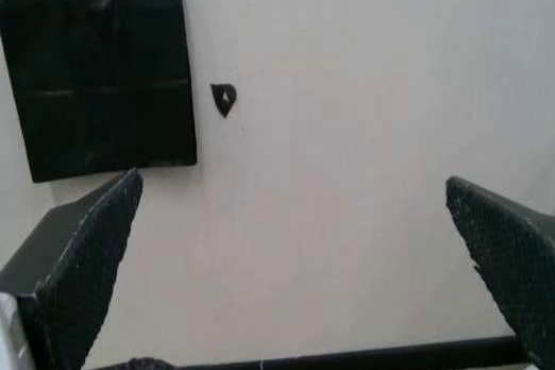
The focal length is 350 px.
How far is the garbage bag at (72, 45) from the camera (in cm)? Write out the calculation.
Actual span: about 30.1 cm
Opposite edges: (4, 53), (184, 32)
Apparent span = sqrt((184 - 4)^2 + (53 - 32)^2) = 181 px
Depth = focal length * actual span / apparent span = 350 * 30.1 / 181 = 58.2 cm
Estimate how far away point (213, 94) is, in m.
0.639
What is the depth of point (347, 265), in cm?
71.4
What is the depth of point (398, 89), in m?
0.634
